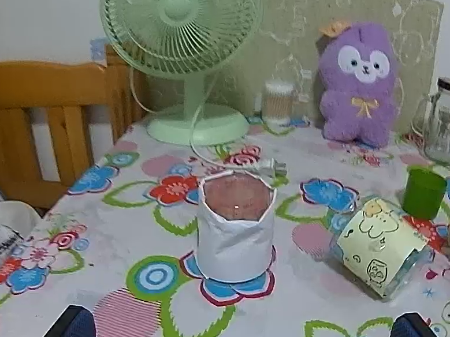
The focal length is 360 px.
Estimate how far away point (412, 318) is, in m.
0.10
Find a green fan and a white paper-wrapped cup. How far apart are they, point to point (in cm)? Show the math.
Green fan: pixel (185, 36), depth ≈ 41.9 cm
White paper-wrapped cup: pixel (235, 228), depth ≈ 26.5 cm
Gap in the image plane ≈ 24.6 cm
Depth gap = 41.9 - 26.5 = 15.4 cm
Distance = sqrt(gap in the image plane^2 + depth gap^2) = sqrt(24.6^2 + 15.4^2) = 29.0 cm
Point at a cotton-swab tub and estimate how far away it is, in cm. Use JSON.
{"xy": [278, 103], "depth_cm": 62.0}
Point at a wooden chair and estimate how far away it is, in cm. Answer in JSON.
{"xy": [1, 137], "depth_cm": 71.4}
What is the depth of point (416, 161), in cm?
54.0
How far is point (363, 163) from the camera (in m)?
0.52
